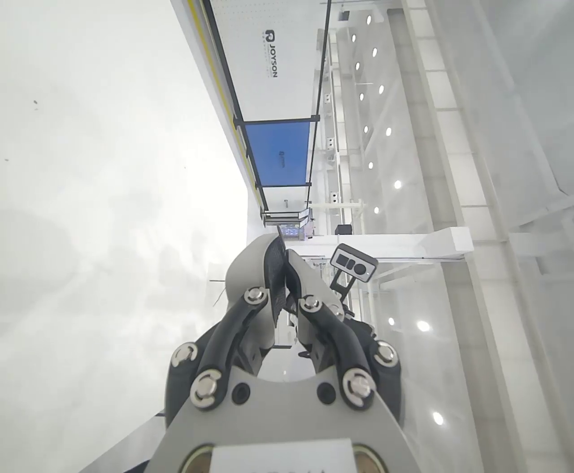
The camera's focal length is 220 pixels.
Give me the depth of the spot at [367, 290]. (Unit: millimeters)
It's 5405 millimeters away.

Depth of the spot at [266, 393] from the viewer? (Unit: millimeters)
It's 60 millimeters away.

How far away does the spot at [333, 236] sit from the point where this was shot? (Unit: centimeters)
About 447.2 centimeters.

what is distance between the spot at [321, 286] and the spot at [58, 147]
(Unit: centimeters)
Estimated: 22.6 centimeters.

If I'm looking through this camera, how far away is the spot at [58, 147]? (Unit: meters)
Roughly 0.154 meters from the viewpoint.

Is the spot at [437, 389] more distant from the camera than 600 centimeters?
no

